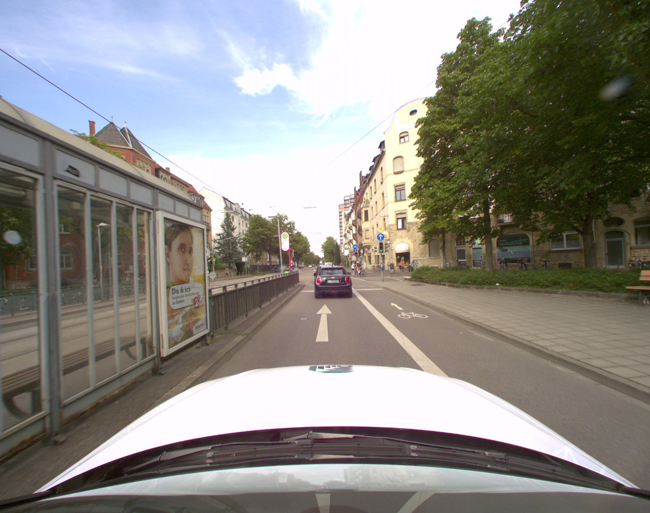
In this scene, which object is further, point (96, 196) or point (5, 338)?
point (96, 196)

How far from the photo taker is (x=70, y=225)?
235cm

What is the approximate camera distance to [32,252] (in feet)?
6.77

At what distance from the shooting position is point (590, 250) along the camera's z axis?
61.9ft

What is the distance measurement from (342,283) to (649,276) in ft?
28.9

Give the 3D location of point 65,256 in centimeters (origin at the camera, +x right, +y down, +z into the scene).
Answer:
(-217, 1, 226)

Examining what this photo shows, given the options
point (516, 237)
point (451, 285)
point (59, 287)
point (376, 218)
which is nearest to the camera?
point (59, 287)

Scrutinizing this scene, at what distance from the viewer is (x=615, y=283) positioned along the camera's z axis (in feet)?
25.3

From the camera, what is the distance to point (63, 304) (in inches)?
87.0

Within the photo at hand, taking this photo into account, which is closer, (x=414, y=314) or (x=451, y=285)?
(x=414, y=314)

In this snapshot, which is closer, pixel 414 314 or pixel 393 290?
pixel 414 314

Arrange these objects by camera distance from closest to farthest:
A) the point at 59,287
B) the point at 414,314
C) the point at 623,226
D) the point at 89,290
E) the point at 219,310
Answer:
the point at 59,287
the point at 89,290
the point at 219,310
the point at 414,314
the point at 623,226

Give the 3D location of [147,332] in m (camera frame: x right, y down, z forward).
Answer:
(-2.21, 0.93, 3.33)

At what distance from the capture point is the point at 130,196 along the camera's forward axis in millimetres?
3030

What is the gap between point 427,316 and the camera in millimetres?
7201

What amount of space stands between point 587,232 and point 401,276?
13451mm

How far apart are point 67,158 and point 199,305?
2.66 m

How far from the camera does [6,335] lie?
1.83 metres

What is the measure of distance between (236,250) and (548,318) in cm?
5172

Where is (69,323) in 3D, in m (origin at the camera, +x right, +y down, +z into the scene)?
(-2.14, 0.56, 2.26)

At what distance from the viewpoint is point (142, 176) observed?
321 cm

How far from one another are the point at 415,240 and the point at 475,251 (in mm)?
6451

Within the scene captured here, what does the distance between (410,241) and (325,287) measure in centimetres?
2351
